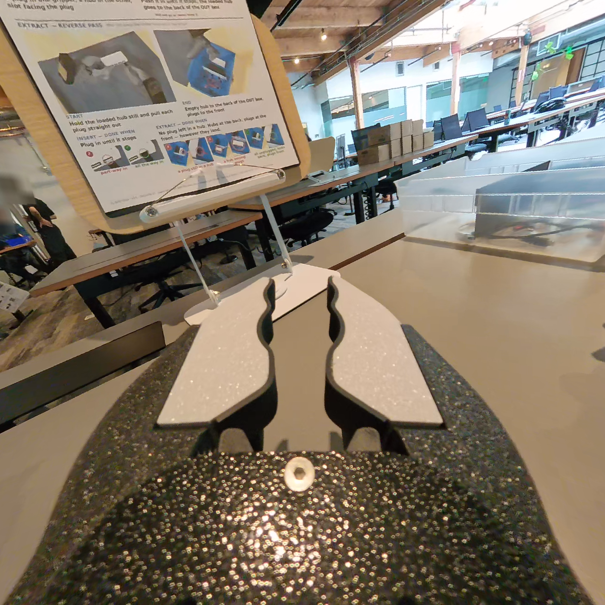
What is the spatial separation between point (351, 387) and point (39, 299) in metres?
5.554

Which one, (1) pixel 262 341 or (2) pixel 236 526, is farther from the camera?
(1) pixel 262 341

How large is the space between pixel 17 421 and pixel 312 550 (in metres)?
0.423

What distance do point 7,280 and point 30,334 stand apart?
9.837ft

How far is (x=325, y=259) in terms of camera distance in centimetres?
48.7

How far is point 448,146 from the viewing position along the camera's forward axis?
227.3 centimetres

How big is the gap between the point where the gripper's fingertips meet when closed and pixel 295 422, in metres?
0.120

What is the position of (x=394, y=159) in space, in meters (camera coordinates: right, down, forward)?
(0.813, -1.264, 2.240)

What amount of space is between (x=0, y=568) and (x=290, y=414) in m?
0.198

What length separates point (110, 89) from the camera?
30.5cm

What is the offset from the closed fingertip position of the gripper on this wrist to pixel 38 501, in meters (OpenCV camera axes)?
(-0.196, 0.160, 0.047)

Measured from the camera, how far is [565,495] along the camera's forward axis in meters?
0.128

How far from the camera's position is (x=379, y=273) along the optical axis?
1.274 ft

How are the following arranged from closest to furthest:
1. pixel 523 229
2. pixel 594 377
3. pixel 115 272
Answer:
pixel 594 377, pixel 523 229, pixel 115 272

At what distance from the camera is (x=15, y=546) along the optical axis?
16.6cm

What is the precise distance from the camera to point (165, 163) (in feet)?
1.104

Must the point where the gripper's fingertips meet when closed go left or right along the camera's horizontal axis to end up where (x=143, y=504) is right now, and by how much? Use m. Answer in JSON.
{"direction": "left", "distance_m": 0.027}

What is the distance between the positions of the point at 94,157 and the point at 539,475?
19.44 inches

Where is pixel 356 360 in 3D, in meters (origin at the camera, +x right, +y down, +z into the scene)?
(0.017, 0.018, 0.078)

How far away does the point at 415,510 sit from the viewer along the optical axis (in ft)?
0.145

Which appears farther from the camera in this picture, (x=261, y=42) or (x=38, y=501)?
(x=261, y=42)

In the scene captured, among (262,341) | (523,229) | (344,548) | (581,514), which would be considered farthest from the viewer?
(523,229)

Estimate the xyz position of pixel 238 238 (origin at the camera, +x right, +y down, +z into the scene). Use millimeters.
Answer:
(-404, -404, 1600)

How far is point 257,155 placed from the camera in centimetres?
38.5

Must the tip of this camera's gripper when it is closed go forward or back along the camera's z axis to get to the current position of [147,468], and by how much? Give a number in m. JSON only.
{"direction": "back", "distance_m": 0.090}

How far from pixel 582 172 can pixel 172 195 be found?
0.471 metres

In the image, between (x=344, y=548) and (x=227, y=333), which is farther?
(x=227, y=333)
